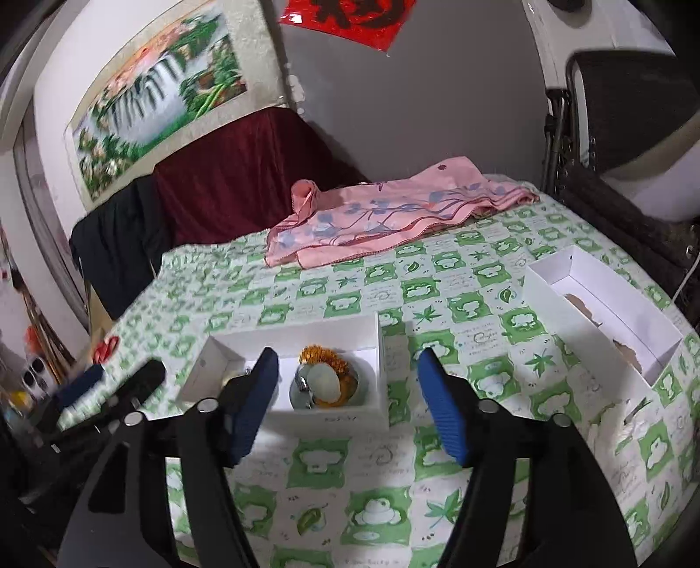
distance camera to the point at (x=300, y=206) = 56.2 cm
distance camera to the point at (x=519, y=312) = 23.3 cm
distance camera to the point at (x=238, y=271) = 47.5 cm
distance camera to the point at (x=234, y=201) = 58.7 cm
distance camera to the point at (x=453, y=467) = 14.2 cm
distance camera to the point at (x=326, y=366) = 21.5 cm
